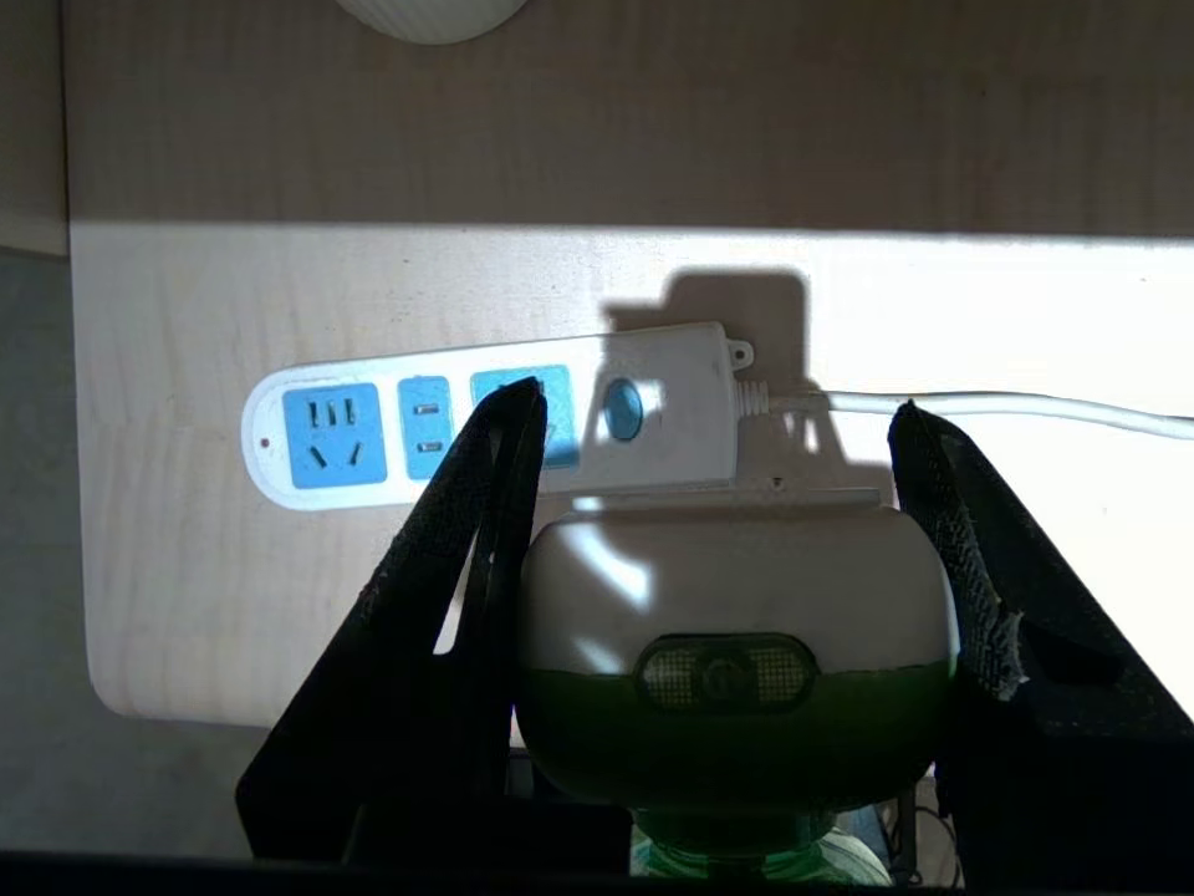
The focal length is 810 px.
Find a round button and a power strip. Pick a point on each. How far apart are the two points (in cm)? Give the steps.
Round button: pixel (624, 406), depth ≈ 26.8 cm
Power strip: pixel (347, 421), depth ≈ 27.4 cm
Offset across the image ≈ 9.5 cm
Depth offset = 27.4 - 26.8 = 0.6 cm
Distance = sqrt(offset across the image^2 + depth offset^2) = sqrt(9.5^2 + 0.6^2) = 9.5 cm
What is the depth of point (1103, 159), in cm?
27.3
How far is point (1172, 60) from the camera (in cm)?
26.7
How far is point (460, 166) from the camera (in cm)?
29.0
